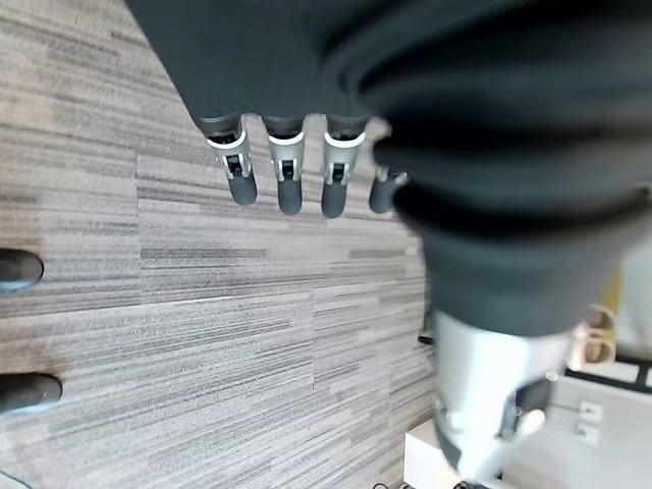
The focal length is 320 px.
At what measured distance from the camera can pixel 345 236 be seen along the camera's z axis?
2.995ft

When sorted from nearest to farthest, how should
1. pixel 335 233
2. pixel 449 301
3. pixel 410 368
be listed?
pixel 449 301
pixel 335 233
pixel 410 368

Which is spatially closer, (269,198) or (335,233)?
(269,198)

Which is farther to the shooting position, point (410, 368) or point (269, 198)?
point (410, 368)

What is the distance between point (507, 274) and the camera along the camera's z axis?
0.182 feet

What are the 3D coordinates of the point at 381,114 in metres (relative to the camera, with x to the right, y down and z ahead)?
(0.009, -0.029, 0.060)

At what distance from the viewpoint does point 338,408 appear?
94.1 centimetres

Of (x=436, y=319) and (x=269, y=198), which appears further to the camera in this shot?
(x=269, y=198)

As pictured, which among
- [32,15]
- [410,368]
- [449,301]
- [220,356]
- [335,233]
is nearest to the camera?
[449,301]

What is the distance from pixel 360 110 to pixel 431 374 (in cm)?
142.8

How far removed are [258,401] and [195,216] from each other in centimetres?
45.3

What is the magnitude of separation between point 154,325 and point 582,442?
2008mm

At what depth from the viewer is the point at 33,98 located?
0.442 m

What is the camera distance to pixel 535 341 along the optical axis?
63mm

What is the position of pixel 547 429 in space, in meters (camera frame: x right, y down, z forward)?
(1.132, 0.878, 1.667)

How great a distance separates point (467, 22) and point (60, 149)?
62.2 centimetres

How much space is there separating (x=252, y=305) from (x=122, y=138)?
1.309 feet

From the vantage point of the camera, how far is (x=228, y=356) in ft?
2.274

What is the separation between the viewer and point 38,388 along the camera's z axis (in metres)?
0.473

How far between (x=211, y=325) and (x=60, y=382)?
24.8 centimetres

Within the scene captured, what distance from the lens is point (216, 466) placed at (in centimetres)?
69.1

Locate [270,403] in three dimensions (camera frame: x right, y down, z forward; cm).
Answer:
(-15.5, 34.5, 77.6)

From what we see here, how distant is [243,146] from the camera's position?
0.123 m
